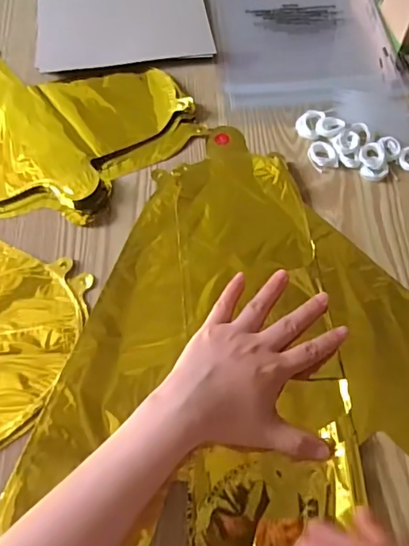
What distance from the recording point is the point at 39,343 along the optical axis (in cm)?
42.4

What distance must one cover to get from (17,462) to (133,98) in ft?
1.16

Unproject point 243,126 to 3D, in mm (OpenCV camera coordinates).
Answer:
(42, -157, 509)

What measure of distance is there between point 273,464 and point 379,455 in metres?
0.08

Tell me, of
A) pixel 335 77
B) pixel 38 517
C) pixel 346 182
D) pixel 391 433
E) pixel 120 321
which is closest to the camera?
pixel 38 517

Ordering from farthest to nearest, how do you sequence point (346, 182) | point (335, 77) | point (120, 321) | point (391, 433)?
point (335, 77)
point (346, 182)
point (120, 321)
point (391, 433)

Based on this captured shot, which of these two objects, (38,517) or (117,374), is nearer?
(38,517)

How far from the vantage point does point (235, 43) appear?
1.801 ft

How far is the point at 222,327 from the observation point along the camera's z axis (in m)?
0.40

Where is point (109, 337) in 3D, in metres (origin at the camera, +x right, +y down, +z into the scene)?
(-0.077, 0.052, 0.424)

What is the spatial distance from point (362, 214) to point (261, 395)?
0.671 ft

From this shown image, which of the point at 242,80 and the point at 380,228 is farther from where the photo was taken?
the point at 242,80

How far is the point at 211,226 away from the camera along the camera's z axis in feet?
1.51

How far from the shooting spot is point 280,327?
406mm

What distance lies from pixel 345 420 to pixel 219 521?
116 mm

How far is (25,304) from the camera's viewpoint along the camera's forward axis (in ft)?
1.44

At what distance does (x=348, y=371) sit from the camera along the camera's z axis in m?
0.40

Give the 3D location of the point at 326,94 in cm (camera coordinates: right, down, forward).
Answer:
(13.7, -20.0, 51.7)

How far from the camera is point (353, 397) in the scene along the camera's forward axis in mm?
393

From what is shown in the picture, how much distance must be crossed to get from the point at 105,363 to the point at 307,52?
40.4cm

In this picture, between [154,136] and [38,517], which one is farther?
[154,136]

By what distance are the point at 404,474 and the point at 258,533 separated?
11.7cm

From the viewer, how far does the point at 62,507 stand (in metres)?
0.33
